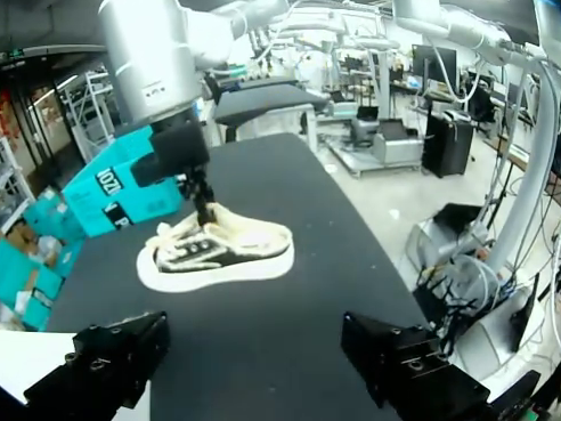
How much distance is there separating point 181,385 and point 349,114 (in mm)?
3310

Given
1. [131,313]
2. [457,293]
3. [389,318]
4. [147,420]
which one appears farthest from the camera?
[457,293]

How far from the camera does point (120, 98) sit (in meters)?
0.227

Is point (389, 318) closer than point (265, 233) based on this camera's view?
Yes

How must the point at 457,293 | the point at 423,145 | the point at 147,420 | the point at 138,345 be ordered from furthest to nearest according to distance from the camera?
the point at 423,145 → the point at 457,293 → the point at 147,420 → the point at 138,345

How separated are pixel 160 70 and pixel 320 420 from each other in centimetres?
42.5

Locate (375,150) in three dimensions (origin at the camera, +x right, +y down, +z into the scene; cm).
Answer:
(87.1, -55.8, 203.8)

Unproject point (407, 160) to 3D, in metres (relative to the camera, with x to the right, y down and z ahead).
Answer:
(1.156, -0.470, 1.943)

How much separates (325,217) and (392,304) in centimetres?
21.4

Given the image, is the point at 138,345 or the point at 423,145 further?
the point at 423,145

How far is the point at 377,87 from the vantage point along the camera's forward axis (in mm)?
1917

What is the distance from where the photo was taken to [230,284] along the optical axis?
351mm

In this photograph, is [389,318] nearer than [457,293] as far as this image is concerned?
Yes

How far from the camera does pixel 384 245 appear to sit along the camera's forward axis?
1.327 m

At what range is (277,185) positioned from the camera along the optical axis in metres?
0.574

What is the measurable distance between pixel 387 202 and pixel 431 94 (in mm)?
1174

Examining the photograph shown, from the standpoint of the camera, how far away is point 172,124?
0.264m

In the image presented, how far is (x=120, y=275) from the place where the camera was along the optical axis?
384mm

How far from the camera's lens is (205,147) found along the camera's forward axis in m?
0.292

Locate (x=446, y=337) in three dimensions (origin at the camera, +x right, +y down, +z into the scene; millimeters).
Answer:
(719, 499, 731)

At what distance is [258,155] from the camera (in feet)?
2.425

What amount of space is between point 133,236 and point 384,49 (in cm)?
212.6

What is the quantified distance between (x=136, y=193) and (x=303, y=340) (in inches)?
18.20
